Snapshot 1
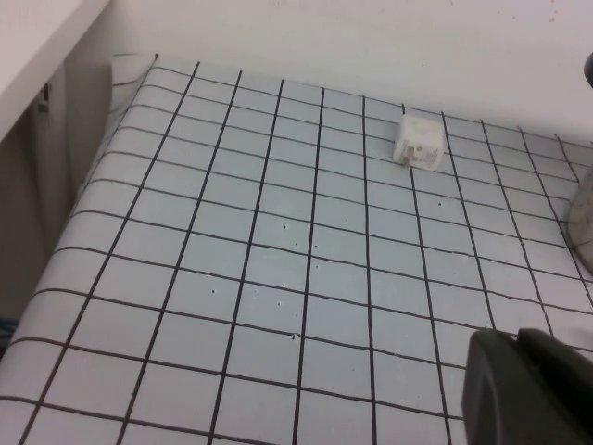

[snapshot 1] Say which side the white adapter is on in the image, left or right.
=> Right.
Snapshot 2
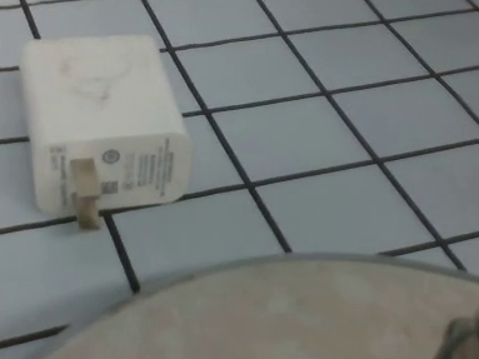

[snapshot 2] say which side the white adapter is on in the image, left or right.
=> Left.
